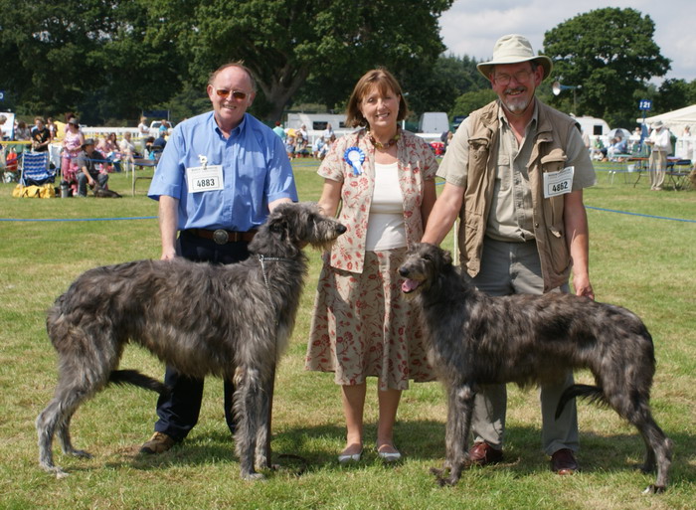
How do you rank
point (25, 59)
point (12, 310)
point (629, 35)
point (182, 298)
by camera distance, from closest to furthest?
1. point (182, 298)
2. point (12, 310)
3. point (25, 59)
4. point (629, 35)

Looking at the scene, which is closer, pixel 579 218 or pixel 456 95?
pixel 579 218

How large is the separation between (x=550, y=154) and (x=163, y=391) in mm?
2773

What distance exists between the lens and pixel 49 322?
14.2 ft

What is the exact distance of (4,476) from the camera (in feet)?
14.0

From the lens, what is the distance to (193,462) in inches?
183

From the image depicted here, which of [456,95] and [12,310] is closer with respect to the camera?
[12,310]

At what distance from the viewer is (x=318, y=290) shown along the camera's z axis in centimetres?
470

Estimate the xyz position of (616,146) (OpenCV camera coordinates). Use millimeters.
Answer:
(14249, -5742, 38781)

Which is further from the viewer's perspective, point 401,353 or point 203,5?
point 203,5

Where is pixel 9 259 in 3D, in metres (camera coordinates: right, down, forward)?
(-5.09, 0.07, 11.00)

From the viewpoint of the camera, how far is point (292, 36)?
46781 millimetres

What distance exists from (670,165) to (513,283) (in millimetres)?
21039

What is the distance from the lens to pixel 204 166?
14.8ft

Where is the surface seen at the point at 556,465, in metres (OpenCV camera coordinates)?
(1.30, 1.31, 4.55)

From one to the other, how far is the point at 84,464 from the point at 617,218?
1376 cm

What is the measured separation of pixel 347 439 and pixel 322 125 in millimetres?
53110

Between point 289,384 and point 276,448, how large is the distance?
1280 mm

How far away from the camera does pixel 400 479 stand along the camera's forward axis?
4.36 meters

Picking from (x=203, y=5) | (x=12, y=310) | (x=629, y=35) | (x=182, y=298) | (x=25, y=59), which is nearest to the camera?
(x=182, y=298)

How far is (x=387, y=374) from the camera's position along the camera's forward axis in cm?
463

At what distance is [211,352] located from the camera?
14.3ft

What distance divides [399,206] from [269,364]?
4.07 ft
